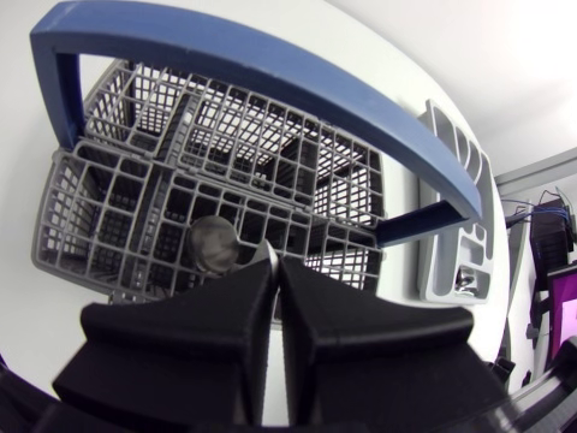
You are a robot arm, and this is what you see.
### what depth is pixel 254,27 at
approximately 340mm

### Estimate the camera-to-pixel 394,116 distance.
approximately 75mm

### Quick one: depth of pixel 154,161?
approximately 130mm

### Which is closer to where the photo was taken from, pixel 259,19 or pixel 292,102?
pixel 292,102

